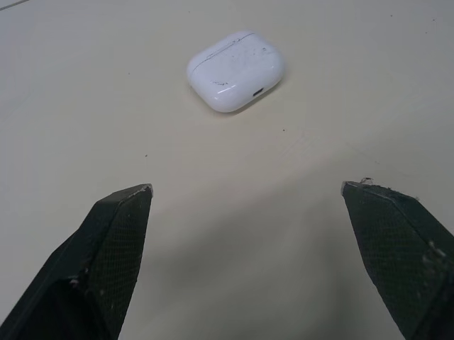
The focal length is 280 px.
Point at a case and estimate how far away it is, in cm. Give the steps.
Pixel: (237, 69)
Opposite edges: (198, 94), (272, 46)
Size in the image = √((272 - 198)² + (94 - 46)²) = 88 px
Physical size ≈ 5.0 cm
Depth = focal length · physical size / size in the image = 280 · 5.0 / 88 = 15.9 cm
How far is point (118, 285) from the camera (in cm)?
6.9
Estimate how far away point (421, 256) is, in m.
0.061
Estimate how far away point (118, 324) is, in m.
0.067
